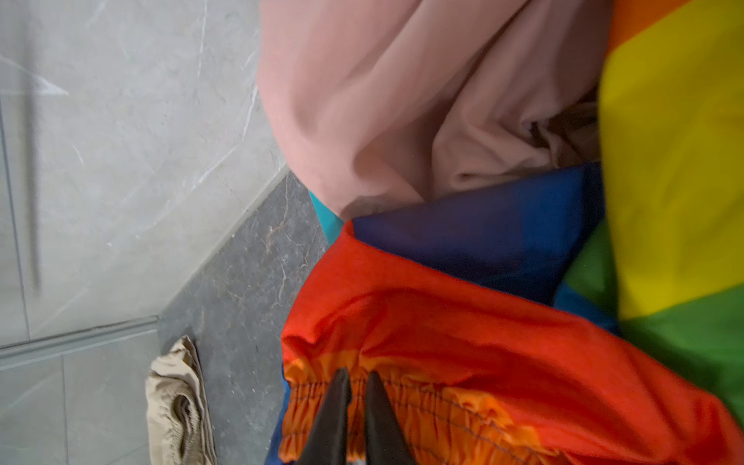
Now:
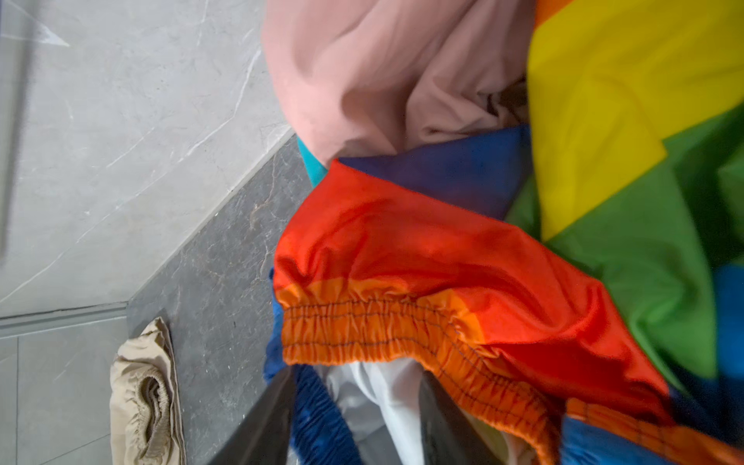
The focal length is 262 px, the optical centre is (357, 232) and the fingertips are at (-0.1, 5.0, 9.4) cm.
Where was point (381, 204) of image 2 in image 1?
[397, 287]
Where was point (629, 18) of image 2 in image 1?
out of view
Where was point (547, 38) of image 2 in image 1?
[630, 64]
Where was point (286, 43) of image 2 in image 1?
[284, 93]
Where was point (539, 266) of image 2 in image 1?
[620, 371]
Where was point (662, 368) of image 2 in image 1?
out of view
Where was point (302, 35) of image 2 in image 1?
[302, 82]
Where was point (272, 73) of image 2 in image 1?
[272, 126]
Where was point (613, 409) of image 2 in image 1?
out of view
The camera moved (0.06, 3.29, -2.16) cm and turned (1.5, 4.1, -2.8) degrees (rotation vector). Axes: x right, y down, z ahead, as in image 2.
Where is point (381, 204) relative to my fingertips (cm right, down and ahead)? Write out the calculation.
Match in image 1: (397, 287)
Lens distortion: small
Without the rotation = (397, 287) rotated by (-1.5, -4.1, 2.8) degrees = (375, 295)
Disparity in y = 295 − 204 = 91 px
Pixels from centre = 295 − 232 = 63 px
Depth = (focal length × move down − pixels from centre × move ahead) ÷ disparity = (262 × 3.29 − 63 × (-2.16)) ÷ 91 = (861.98 − (-136.08)) ÷ 91 = 998.06 ÷ 91 = 11.0 cm
Right of the camera = (x − centre x) × depth ÷ focal length = (381 − 357) × 11.0 ÷ 262 = 1.0 cm
Down from the camera = (y − centre y) × depth ÷ focal length = (204 − 232) × 11.0 ÷ 262 = -1.2 cm
From the fingertips = (right, down, depth) − fingertips = (1.0, -1.2, 11.0) − (-0.1, 5.0, 9.4) = (1.1, -6.2, 1.6) cm
Between the fingers? no
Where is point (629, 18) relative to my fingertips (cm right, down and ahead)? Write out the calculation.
Match in image 1: out of view, so can't triangulate
Depth ≈ 9.6 cm
Right of the camera ≈ 10.0 cm
Down from the camera ≈ -7.4 cm
From the fingertips = (right, down, depth) − fingertips = (10.0, -7.4, 9.6) − (-0.1, 5.0, 9.4) = (10.1, -12.4, 0.2) cm
Between the fingers? no
